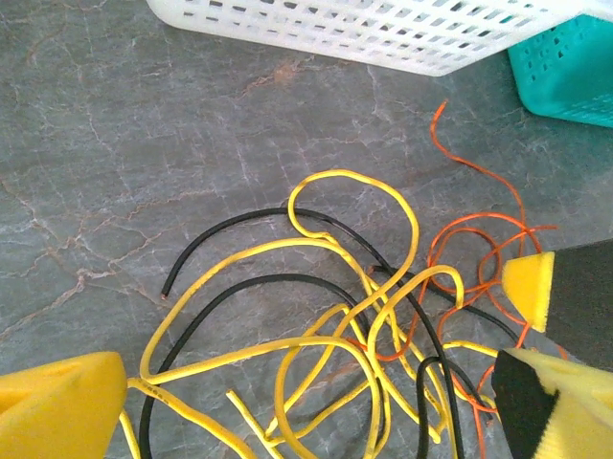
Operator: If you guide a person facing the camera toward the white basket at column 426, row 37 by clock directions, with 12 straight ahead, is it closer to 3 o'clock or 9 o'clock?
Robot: 9 o'clock
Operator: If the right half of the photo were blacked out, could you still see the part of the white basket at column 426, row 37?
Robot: No
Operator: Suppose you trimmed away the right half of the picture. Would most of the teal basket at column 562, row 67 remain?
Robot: No
